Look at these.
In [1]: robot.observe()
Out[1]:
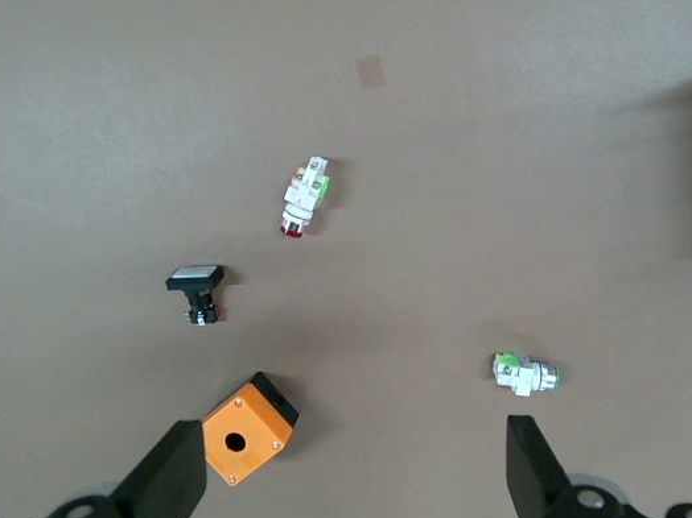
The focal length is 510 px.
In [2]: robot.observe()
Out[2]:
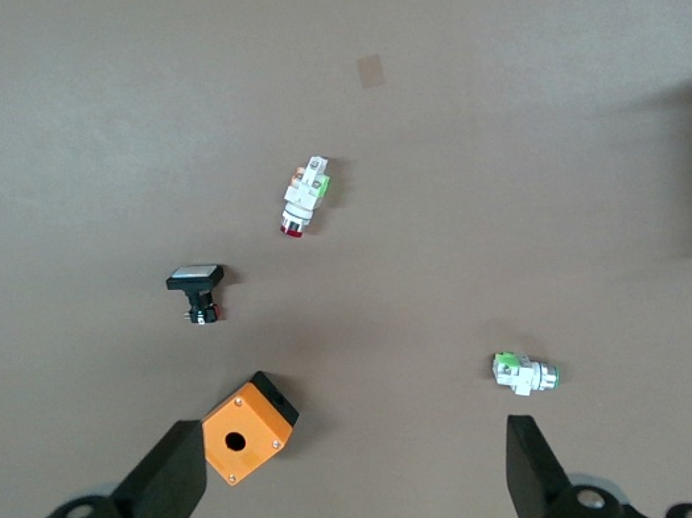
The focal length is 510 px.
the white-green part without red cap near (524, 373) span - 67 mm.
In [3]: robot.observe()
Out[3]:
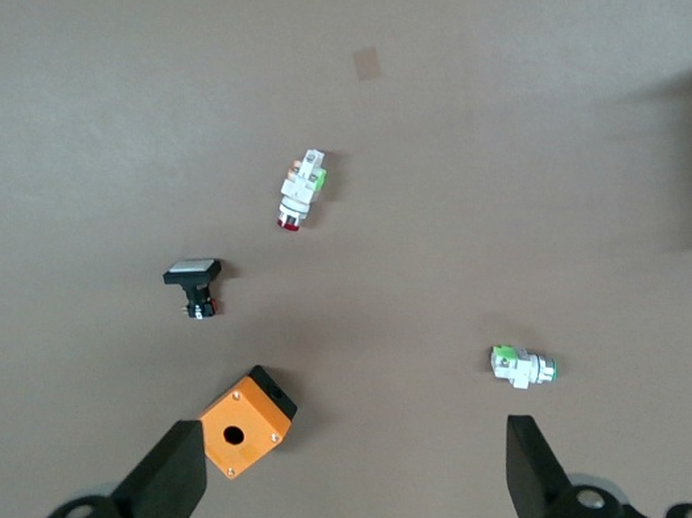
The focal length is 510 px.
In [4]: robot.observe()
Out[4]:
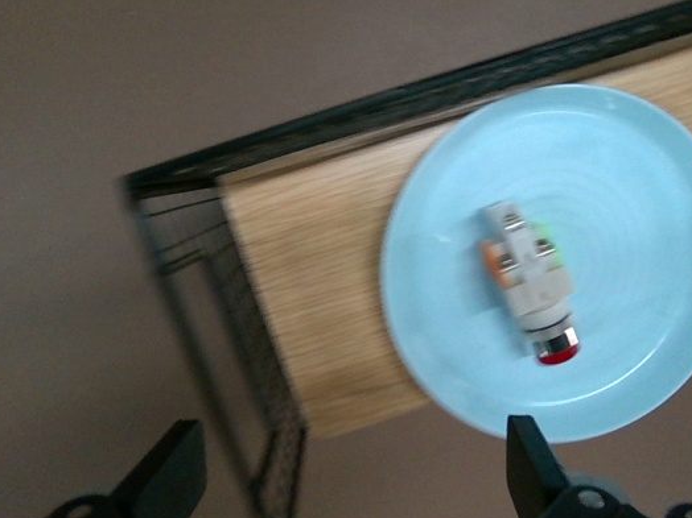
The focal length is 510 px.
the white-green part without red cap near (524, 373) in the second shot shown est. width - 37 mm.
